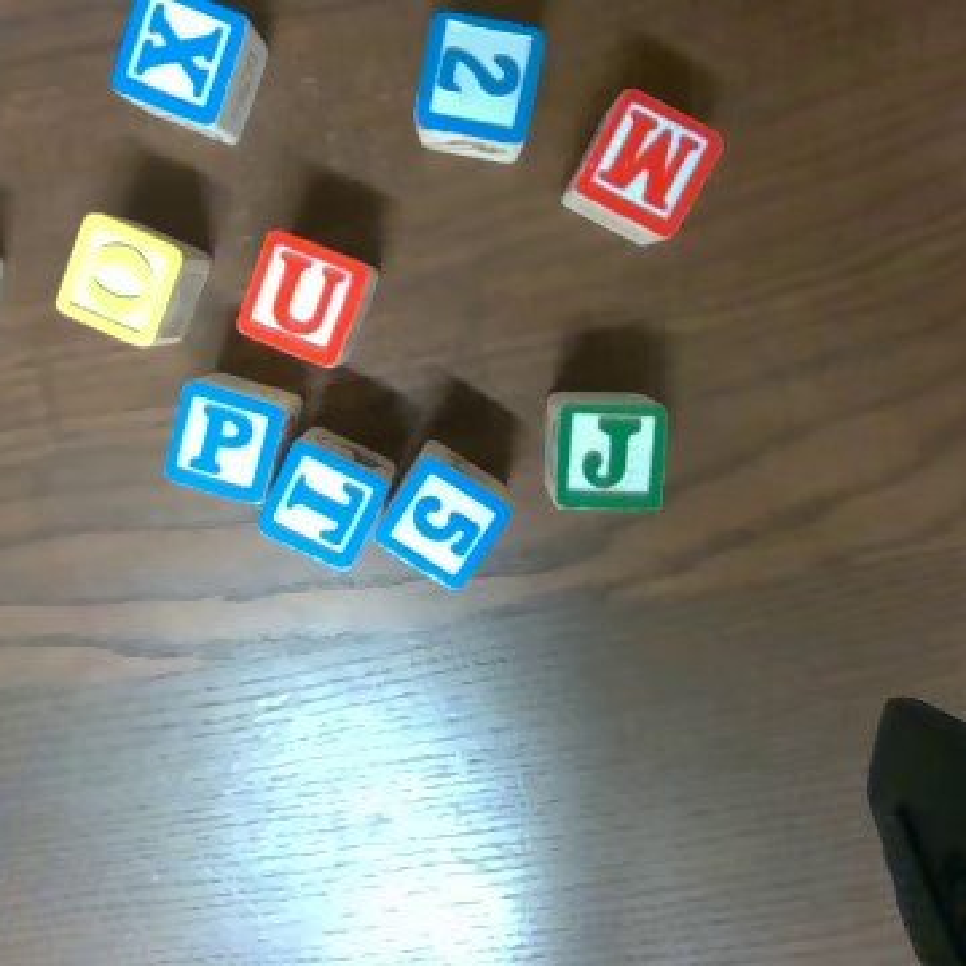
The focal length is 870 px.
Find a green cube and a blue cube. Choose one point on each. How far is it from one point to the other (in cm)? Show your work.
Green cube: pixel (607, 427), depth ≈ 24.2 cm
Blue cube: pixel (481, 52), depth ≈ 22.5 cm
Gap across the image ≈ 10.3 cm
Depth gap = 24.2 - 22.5 = 1.7 cm
Total distance = √(gap across the image² + depth gap²) = √(10.3² + 1.7²) = 10.4 cm
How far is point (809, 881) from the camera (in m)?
0.30
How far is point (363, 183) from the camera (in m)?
0.26
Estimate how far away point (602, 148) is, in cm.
22.8
